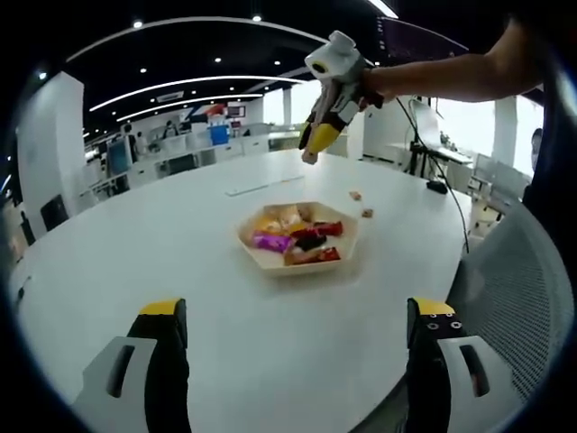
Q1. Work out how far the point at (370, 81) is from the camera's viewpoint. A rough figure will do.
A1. 23 centimeters

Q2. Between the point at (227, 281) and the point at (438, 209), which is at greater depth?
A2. the point at (438, 209)

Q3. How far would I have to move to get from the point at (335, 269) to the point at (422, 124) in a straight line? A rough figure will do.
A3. 91 centimeters

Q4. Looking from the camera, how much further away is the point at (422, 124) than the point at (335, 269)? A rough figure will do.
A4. 44 centimeters

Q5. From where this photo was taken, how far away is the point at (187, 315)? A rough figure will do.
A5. 20 centimeters

